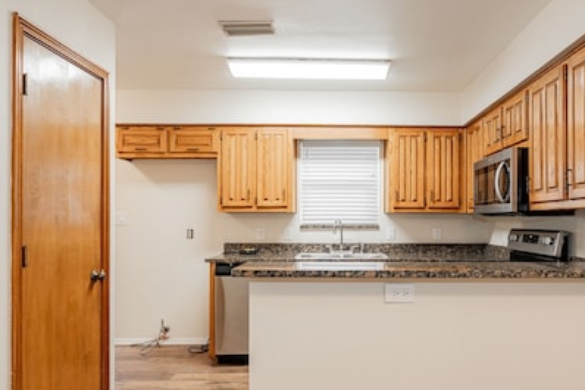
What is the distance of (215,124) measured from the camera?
442cm

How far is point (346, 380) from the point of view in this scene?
1.87 m

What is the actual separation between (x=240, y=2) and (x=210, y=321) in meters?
2.69

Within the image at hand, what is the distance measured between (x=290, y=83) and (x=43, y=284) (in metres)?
2.56

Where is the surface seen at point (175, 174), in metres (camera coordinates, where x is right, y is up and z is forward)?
(-1.17, 0.20, 4.88)

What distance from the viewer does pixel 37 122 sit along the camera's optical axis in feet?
7.48

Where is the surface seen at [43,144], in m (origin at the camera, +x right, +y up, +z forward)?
(-1.15, 0.23, 2.33)

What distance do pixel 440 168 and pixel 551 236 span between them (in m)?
1.40

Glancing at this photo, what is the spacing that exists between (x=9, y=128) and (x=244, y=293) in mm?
2434

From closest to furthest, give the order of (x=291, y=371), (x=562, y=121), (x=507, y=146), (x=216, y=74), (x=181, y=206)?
(x=291, y=371), (x=562, y=121), (x=507, y=146), (x=216, y=74), (x=181, y=206)

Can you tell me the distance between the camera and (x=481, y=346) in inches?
71.9

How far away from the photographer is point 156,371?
3.96 metres

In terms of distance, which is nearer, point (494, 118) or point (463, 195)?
point (494, 118)

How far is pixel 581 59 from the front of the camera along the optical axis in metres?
2.20

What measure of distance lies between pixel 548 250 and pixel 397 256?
5.25 ft

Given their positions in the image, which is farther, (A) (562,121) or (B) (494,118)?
(B) (494,118)

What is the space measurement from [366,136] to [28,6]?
9.18ft

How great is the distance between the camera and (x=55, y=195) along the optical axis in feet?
7.89

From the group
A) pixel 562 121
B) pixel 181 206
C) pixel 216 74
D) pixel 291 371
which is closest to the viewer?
pixel 291 371

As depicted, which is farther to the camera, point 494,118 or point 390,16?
point 494,118

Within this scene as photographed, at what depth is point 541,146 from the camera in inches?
104

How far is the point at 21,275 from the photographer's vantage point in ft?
6.96

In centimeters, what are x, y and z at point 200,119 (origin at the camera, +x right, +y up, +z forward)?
(-83, 69, 444)
